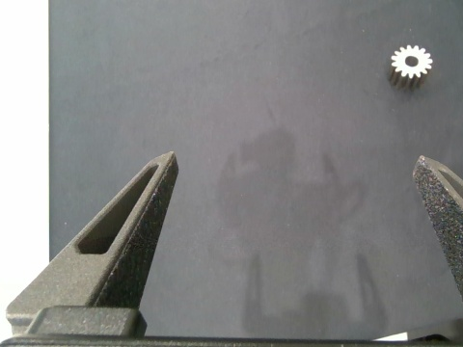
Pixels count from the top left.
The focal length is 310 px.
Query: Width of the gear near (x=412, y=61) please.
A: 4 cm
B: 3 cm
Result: A
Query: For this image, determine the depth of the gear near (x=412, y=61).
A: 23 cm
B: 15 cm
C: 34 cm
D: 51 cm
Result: C
